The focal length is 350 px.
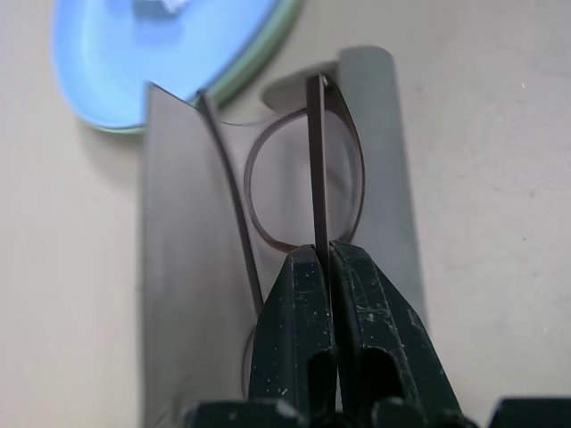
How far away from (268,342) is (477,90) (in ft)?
0.399

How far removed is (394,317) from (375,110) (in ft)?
0.305

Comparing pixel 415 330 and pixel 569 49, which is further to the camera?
pixel 569 49

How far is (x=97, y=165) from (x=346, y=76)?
0.160m

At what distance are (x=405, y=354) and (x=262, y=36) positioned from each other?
162 millimetres

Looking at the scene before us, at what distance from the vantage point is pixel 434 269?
0.123 metres

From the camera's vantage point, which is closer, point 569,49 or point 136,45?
point 569,49

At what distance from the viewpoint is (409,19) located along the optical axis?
0.145m

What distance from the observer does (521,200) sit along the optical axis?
0.385ft

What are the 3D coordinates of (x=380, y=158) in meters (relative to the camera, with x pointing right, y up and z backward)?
(0.035, 0.022, -0.130)

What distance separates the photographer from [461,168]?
12.6cm

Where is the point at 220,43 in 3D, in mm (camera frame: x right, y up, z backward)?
(-32, 87, -173)

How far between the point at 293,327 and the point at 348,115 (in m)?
0.092

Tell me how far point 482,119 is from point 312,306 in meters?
0.103

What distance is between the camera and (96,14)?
0.222 meters

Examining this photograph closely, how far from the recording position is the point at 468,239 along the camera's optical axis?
0.398ft

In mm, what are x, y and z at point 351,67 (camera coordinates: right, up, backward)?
(27, 62, -145)

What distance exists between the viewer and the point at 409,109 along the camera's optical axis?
0.136 meters

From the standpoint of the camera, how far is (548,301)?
0.357 feet

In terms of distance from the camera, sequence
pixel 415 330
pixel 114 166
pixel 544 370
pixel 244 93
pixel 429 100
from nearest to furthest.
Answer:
pixel 415 330
pixel 544 370
pixel 429 100
pixel 244 93
pixel 114 166

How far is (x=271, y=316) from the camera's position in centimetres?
7.0

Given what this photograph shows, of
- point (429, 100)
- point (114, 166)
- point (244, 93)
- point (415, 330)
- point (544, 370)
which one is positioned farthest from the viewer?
point (114, 166)
